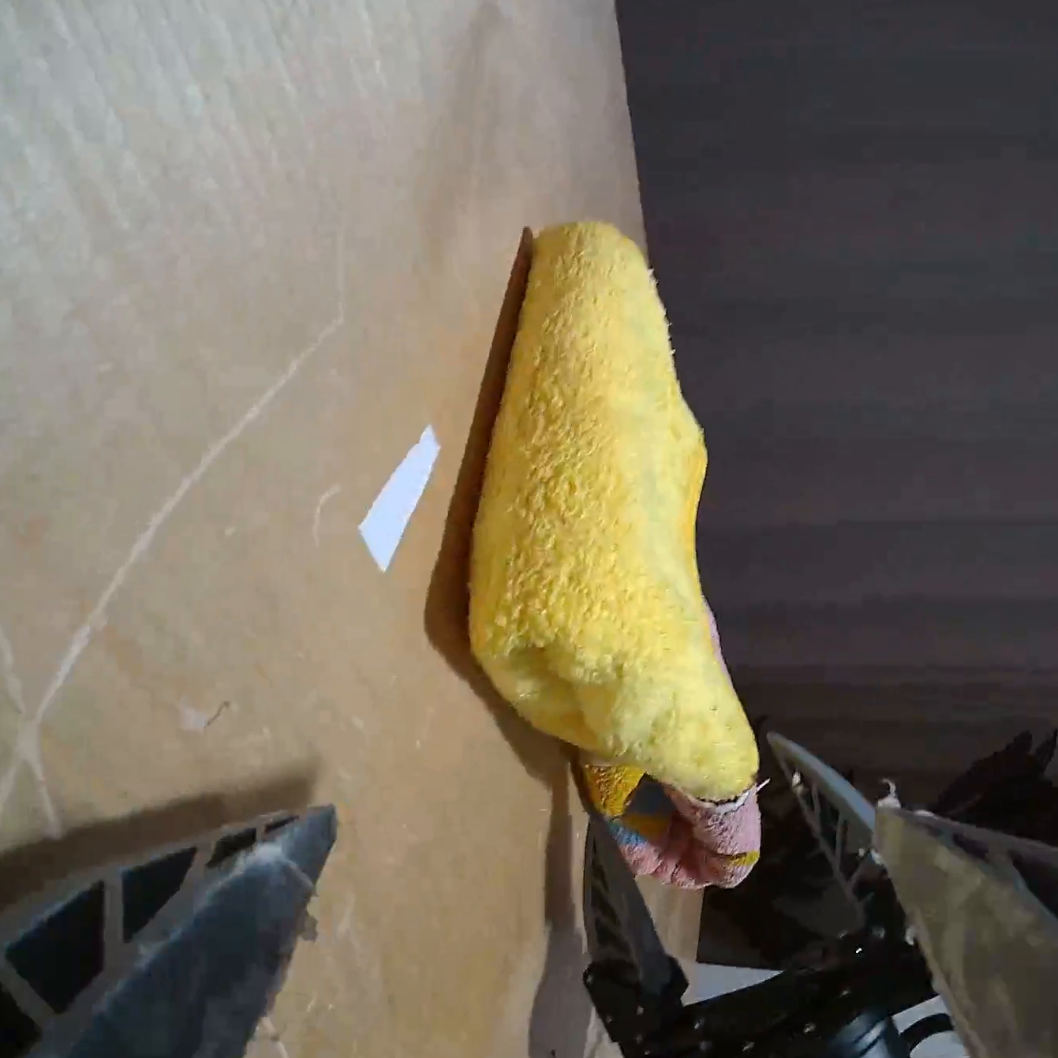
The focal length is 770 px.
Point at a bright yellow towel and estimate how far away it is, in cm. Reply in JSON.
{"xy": [589, 632], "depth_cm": 20.3}
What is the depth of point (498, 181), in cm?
23.9
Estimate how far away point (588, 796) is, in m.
0.35
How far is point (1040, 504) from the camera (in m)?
1.20
